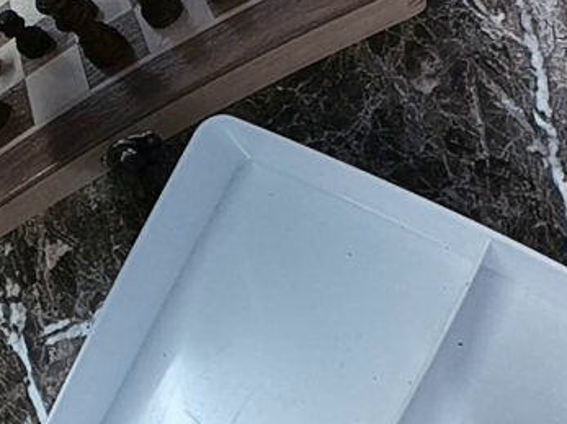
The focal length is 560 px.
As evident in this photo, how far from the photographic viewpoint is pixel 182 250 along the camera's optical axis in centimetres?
21.0

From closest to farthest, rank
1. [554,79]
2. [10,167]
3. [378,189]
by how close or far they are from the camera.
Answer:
[378,189] → [554,79] → [10,167]

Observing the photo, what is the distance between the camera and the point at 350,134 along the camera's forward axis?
21.9 centimetres

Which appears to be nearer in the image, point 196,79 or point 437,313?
point 437,313

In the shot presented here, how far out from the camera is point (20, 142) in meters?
0.230

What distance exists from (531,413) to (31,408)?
8.01 inches

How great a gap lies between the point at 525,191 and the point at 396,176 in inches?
1.94

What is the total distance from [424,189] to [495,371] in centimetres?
7.1

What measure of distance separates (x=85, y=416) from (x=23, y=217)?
10.2cm

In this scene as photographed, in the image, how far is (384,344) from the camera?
190mm

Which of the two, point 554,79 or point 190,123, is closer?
point 554,79

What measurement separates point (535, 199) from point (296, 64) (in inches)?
4.28

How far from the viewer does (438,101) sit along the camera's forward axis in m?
0.214

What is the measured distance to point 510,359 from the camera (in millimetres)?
177

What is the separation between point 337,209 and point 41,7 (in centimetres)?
13.6

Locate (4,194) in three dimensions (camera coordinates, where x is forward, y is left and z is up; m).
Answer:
(0.224, 0.122, 0.009)

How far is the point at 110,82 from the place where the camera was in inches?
8.86

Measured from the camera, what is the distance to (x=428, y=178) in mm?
206

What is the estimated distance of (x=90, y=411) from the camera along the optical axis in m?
0.196

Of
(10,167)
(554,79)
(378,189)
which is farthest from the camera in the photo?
(10,167)

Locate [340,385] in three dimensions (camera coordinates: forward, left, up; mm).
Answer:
(189, -21, -61)

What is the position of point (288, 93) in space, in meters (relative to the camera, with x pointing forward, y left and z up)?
(0.231, -0.002, 0.049)
